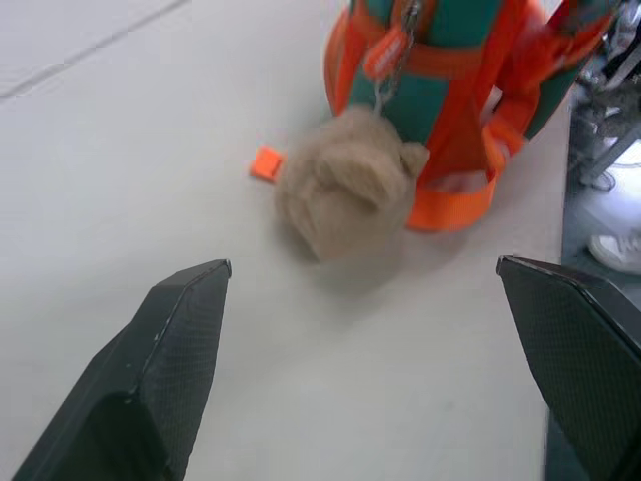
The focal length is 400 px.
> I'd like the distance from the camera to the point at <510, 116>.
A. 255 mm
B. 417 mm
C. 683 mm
A.
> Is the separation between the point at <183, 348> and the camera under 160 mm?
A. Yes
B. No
A.
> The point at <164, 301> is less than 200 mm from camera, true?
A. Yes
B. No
A.
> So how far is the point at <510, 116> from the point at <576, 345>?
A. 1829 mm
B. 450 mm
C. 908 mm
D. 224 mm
D.
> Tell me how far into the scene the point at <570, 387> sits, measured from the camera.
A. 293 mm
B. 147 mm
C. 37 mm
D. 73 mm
D.
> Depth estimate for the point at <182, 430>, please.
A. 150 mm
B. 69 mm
B.
